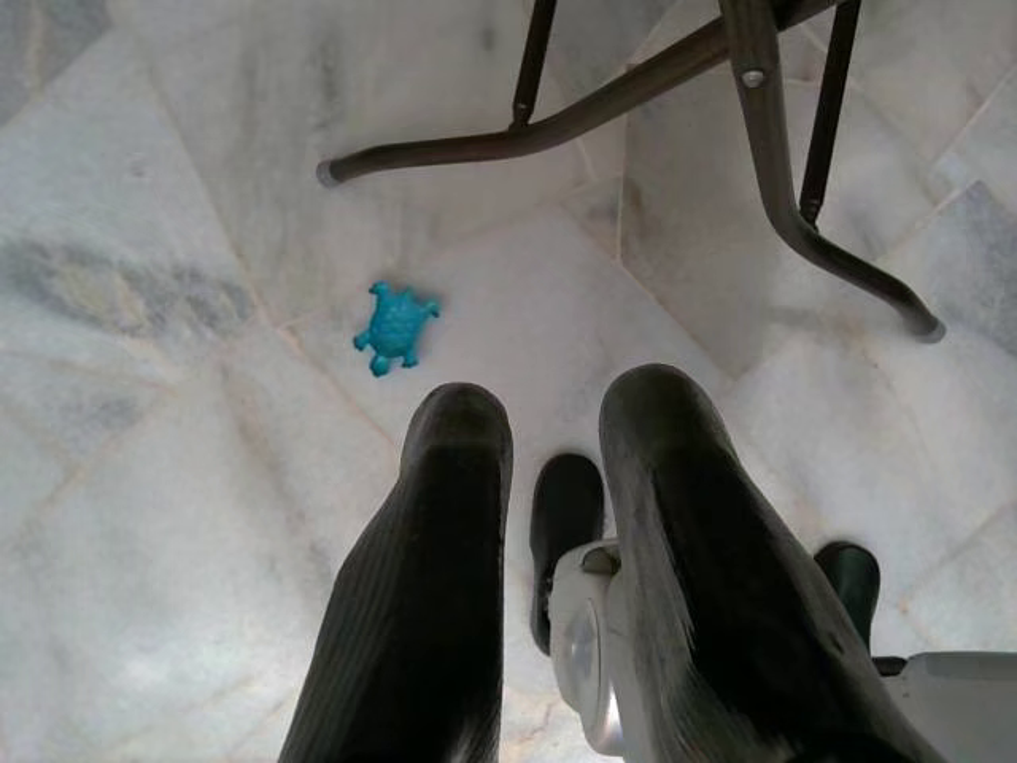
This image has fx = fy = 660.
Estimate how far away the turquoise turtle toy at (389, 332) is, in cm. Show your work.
Actual size ≈ 8.8 cm
Edge pixels: (372, 372), (409, 290)
Apparent size = √((409 − 372)² + (372 − 290)²) = 90 px
Distance = focal length × actual size / apparent size = 660 × 8.8 / 90 = 64.5 cm
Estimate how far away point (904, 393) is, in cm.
65.4
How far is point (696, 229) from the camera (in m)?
0.65
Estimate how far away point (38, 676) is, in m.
0.64
